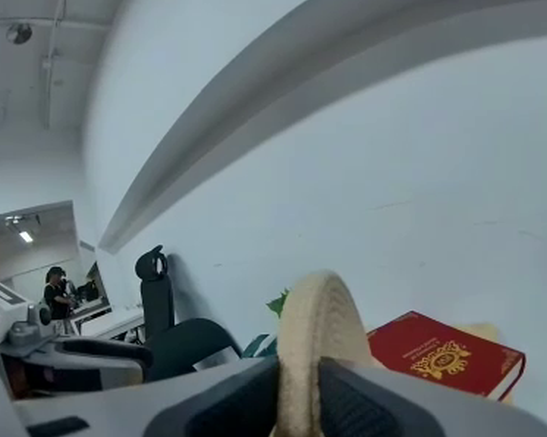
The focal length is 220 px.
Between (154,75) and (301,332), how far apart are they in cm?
105.9

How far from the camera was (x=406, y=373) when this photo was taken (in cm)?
26.4

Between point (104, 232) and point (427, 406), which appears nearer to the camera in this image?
point (427, 406)

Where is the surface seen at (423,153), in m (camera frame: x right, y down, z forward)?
(0.308, -0.147, 0.402)

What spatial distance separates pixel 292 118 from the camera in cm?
60.1

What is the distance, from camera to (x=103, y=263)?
7.787 ft

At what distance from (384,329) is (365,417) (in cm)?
44.4

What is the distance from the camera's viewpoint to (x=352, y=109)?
19.29 inches

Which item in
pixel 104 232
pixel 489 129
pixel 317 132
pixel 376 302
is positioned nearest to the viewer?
pixel 489 129

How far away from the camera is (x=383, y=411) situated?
0.159 feet

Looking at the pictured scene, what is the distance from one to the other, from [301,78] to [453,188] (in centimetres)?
47.2

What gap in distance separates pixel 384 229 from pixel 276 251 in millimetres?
347

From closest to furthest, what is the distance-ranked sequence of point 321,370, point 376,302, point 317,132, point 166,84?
1. point 321,370
2. point 376,302
3. point 317,132
4. point 166,84

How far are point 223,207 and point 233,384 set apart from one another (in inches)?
31.55

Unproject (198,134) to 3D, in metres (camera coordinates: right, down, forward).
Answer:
(-0.284, -0.321, 0.819)

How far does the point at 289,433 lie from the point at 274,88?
733 millimetres

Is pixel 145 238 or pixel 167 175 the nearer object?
pixel 167 175

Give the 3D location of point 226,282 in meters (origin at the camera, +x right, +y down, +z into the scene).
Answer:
(-0.203, 0.267, 0.910)

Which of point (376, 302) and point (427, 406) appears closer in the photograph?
point (427, 406)

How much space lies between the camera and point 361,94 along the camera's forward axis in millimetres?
471

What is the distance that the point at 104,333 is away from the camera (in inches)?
46.44

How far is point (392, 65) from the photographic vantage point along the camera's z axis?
0.414 metres

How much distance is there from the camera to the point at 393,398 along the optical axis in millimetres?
53
